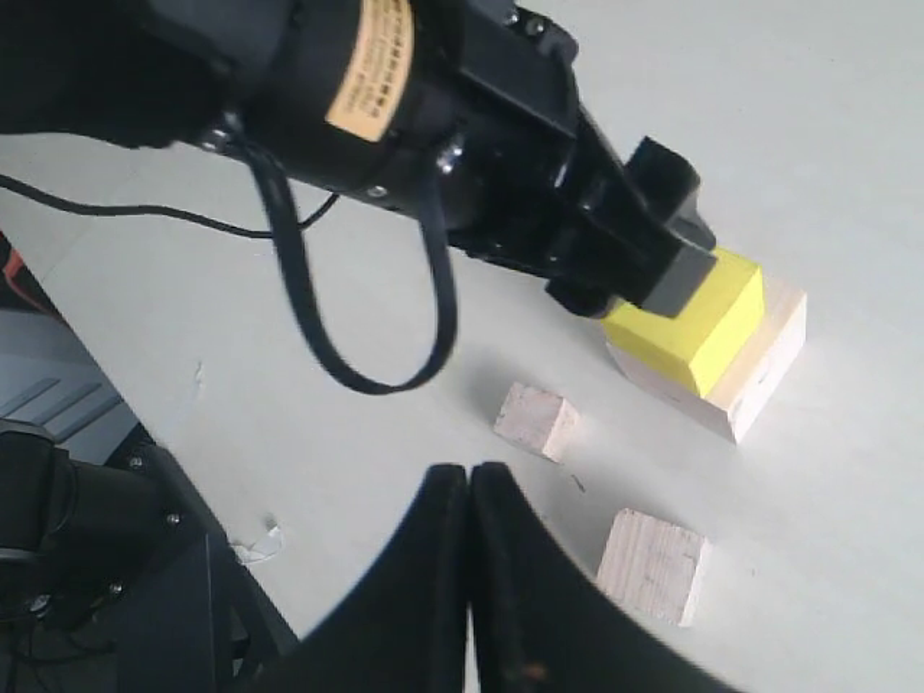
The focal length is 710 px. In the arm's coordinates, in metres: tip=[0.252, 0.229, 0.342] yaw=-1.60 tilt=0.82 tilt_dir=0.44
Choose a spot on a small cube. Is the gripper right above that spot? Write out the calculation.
Small cube: pixel (653, 566)
Where the gripper would land: (703, 567)
Gap right in the image ≈ -0.026 m
Gap up in the image ≈ 0.000 m
Image right, in the arm's axes = (cos(yaw), sin(yaw)) = (cos(-1.60), sin(-1.60)) = (-0.029, -1.000)
Image up, in the arm's axes = (-sin(yaw), cos(yaw)) = (1.000, -0.029)
Move = gap right × image right + gap up × image up = -0.026 × (-0.029, -1.000) + 0.000 × (1.000, -0.029) = (0.001, 0.026) m
New position = tip + move = (0.252, 0.229) + (0.001, 0.026) = (0.253, 0.255) m
Length of the move = √(0.001² + 0.026²) = 0.026 m
Lined up (within 0.02 m)? 0.026 ≥ 0.02, so no
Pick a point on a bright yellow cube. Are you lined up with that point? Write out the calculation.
Bright yellow cube: pixel (690, 347)
Where the gripper would land: (703, 567)
Gap right in the image ≈ 0.015 m
Gap up in the image ≈ 0.097 m
Image right, in the arm's axes = (cos(yaw), sin(yaw)) = (cos(-1.60), sin(-1.60)) = (-0.029, -1.000)
Image up, in the arm's axes = (-sin(yaw), cos(yaw)) = (1.000, -0.029)
Move = gap right × image right + gap up × image up = 0.015 × (-0.029, -1.000) + 0.097 × (1.000, -0.029) = (0.097, -0.018) m
New position = tip + move = (0.252, 0.229) + (0.097, -0.018) = (0.349, 0.211) m
Length of the move = √(0.097² + (-0.018)²) = 0.099 m
Lined up (within 0.02 m)? 0.099 ≥ 0.02, so no
